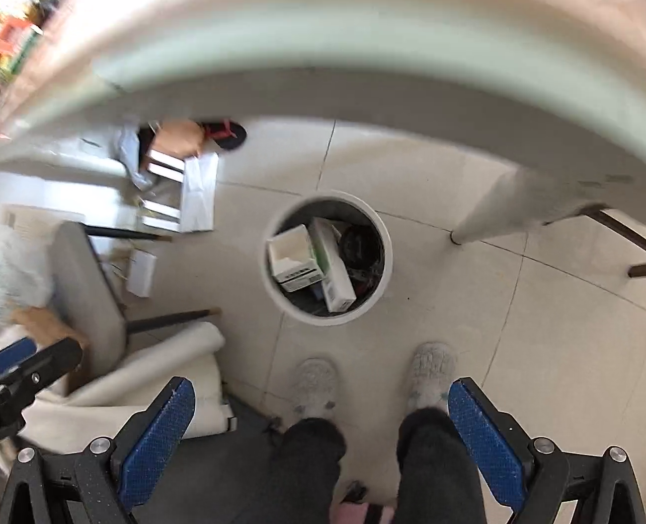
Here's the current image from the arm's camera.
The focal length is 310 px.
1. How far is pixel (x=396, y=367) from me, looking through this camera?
74.8 cm
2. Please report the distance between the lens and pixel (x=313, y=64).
9.4 cm
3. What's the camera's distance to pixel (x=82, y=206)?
78.6 cm
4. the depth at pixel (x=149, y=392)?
58.1 cm
